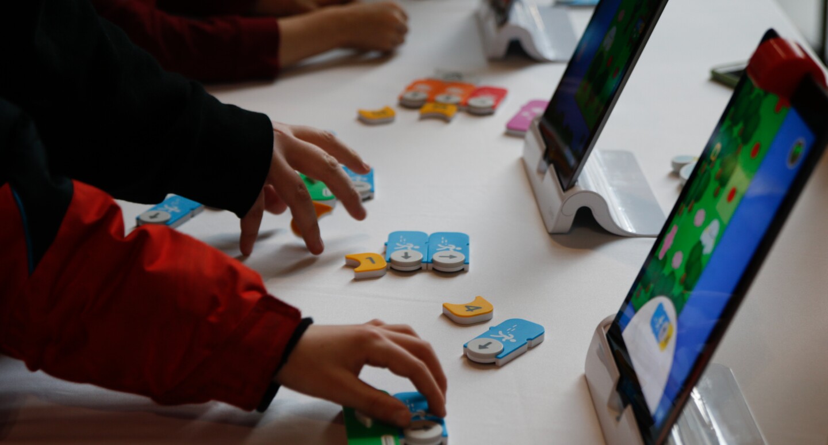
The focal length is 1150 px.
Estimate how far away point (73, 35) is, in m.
0.727
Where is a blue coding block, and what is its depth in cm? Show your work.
Location: (171, 212)
Endpoints: (135, 220), (203, 205)
Size in the image = sqrt((203 - 135)^2 + (220 - 205)^2) = 70 px
Physical size: about 5.2 cm
Depth = focal length * physical size / size in the image = 1150 * 5.2 / 70 = 85.4 cm
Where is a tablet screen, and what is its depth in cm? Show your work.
Location: (712, 245)
Endpoints: (643, 429), (779, 99)
Size in the image = sqrt((779 - 643)^2 + (429 - 99)^2) = 357 px
Physical size: about 18.5 cm
Depth = focal length * physical size / size in the image = 1150 * 18.5 / 357 = 59.6 cm
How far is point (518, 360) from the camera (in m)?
0.707
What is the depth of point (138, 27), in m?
1.101
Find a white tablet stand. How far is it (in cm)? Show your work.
Location: (697, 415)
Endpoints: (586, 380), (758, 428)
Size in the image = sqrt((758 - 586)^2 + (428 - 380)^2) = 179 px
Physical size: about 10.1 cm
Depth = focal length * physical size / size in the image = 1150 * 10.1 / 179 = 64.9 cm
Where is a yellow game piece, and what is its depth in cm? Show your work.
Location: (470, 311)
Endpoints: (443, 313), (493, 310)
Size in the image = sqrt((493 - 443)^2 + (313 - 310)^2) = 50 px
Physical size: about 3.2 cm
Depth = focal length * physical size / size in the image = 1150 * 3.2 / 50 = 73.6 cm
